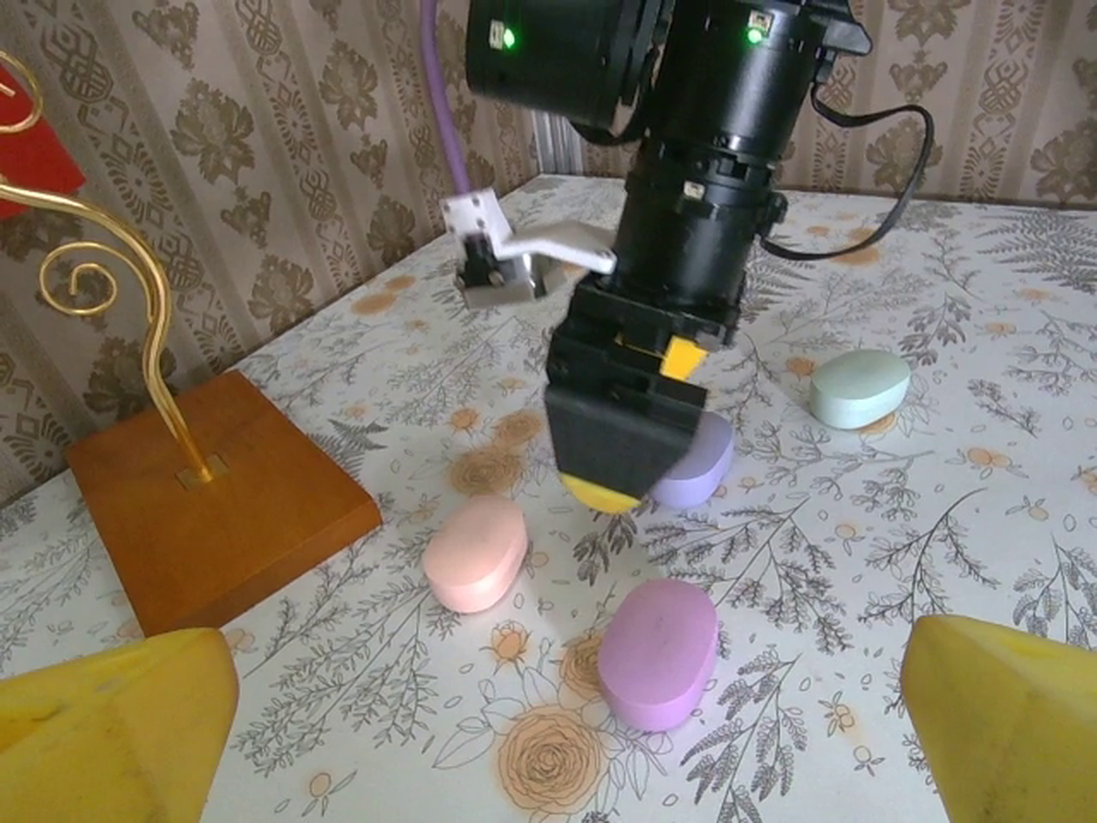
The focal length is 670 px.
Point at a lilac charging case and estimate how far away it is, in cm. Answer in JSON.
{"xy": [657, 655], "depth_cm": 25.1}
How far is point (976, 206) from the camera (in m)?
0.59
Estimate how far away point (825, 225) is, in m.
0.60
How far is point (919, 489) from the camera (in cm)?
33.5
